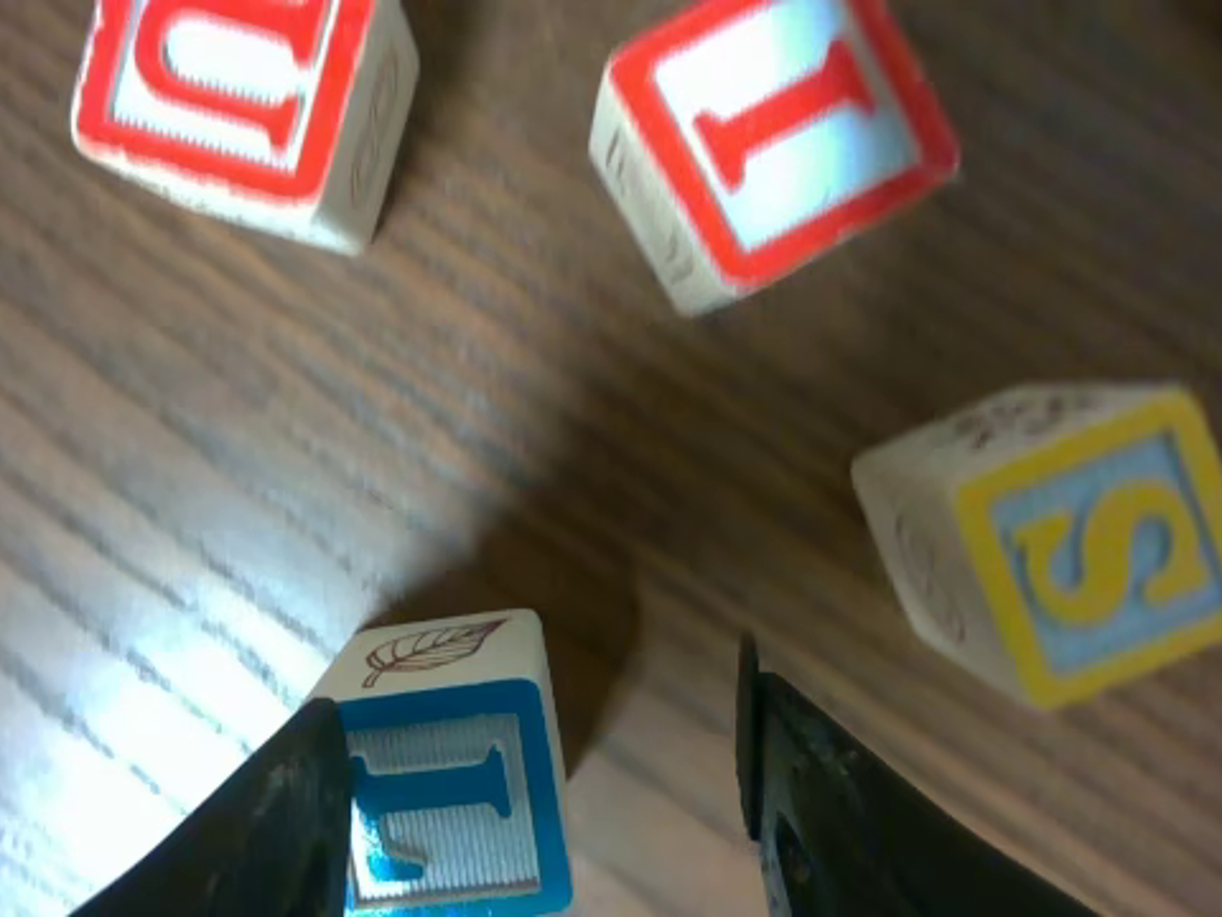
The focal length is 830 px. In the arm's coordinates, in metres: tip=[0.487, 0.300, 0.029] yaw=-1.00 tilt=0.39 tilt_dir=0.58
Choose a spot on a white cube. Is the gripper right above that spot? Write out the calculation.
White cube: pixel (439, 683)
Going straight down, the gripper lands at: (517, 750)
Error right in the image: about -0.009 m
Error up in the image: about 0.008 m
Image right, in the arm's axes = (cos(yaw), sin(yaw)) = (cos(-1.00), sin(-1.00)) = (0.540, -0.841)
Image up, in the arm's axes = (-sin(yaw), cos(yaw)) = (0.841, 0.540)
Move = error right * image right + error up * image up = -0.009 * (0.540, -0.841) + 0.008 * (0.841, 0.540) = (0.002, 0.012) m
Goal = tip + move = (0.487, 0.300) + (0.002, 0.012) = (0.489, 0.312) m
Length of the move = sqrt(0.002^2 + 0.012^2) = 0.012 m
Lined up (within 0.02 m)? 0.012 < 0.02, so yes
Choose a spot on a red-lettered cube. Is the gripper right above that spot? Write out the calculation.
Red-lettered cube: pixel (772, 138)
Going straight down, the gripper lands at: (517, 750)
Error right in the image: about 0.027 m
Error up in the image: about 0.070 m
Image right, in the arm's axes = (cos(yaw), sin(yaw)) = (cos(-1.00), sin(-1.00)) = (0.540, -0.841)
Image up, in the arm's axes = (-sin(yaw), cos(yaw)) = (0.841, 0.540)
Move = error right * image right + error up * image up = 0.027 * (0.540, -0.841) + 0.070 * (0.841, 0.540) = (0.073, 0.015) m
Goal = tip + move = (0.487, 0.300) + (0.073, 0.015) = (0.560, 0.315) m
Length of the move = sqrt(0.073^2 + 0.015^2) = 0.075 m
Lined up (within 0.02 m)? 0.075 >= 0.02, so no
